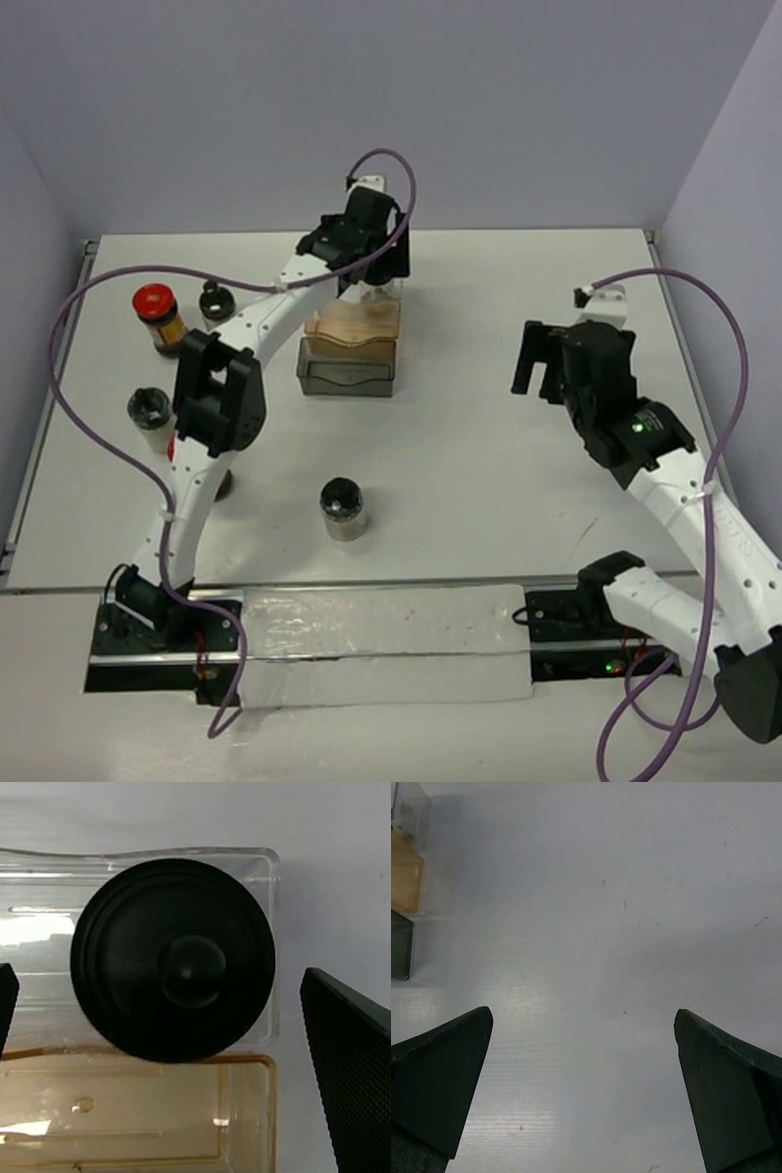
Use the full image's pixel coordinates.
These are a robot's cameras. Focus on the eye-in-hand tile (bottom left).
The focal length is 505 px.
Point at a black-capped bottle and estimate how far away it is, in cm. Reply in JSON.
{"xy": [171, 960], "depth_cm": 11.0}
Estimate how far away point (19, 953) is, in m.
0.249
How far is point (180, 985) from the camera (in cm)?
11.0
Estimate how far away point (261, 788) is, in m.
0.258
